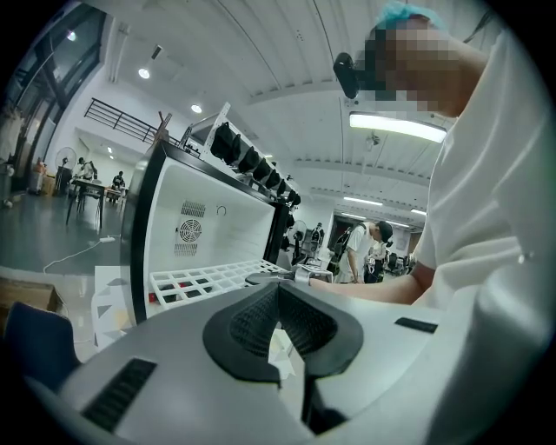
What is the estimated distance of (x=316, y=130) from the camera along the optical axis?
1.960 meters

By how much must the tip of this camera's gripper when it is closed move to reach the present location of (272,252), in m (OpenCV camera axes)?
(-0.027, 0.060, 0.373)

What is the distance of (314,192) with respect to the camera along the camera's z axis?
4.285 metres

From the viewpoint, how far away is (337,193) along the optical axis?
410.1 cm

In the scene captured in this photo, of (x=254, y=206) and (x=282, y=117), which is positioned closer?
(x=254, y=206)

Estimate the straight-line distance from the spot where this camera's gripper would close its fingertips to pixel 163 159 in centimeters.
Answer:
22.9

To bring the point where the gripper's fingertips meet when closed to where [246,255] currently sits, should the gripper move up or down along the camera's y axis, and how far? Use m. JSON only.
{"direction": "down", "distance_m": 0.077}

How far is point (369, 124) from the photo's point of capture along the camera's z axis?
109.6 cm

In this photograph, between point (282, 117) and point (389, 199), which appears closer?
point (282, 117)

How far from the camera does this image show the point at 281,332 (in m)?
0.423

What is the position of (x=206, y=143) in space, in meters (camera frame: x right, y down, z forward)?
(-0.487, -0.539, 0.757)

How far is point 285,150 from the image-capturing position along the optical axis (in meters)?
2.822

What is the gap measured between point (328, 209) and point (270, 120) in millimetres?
3331

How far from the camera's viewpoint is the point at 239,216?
532 millimetres

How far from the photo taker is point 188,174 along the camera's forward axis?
201 millimetres

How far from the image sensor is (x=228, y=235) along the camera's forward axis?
0.550 meters

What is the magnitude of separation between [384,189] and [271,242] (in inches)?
161.90

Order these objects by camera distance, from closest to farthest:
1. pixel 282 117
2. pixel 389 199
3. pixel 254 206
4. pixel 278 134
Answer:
pixel 254 206 < pixel 282 117 < pixel 278 134 < pixel 389 199

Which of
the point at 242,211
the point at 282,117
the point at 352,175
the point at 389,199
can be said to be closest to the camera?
the point at 242,211

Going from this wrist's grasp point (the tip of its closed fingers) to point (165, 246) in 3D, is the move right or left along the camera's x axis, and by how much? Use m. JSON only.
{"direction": "left", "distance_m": 0.357}

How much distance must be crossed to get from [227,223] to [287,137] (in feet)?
8.215

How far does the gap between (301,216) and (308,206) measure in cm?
44.4

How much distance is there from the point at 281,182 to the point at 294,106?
1.182 m

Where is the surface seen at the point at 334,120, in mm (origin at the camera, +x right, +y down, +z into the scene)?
(856, -1547, 1604)

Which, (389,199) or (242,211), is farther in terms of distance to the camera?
(389,199)

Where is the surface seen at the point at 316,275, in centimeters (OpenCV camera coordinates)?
(8.3, 11.4, 26.2)

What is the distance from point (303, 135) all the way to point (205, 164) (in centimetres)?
255.1
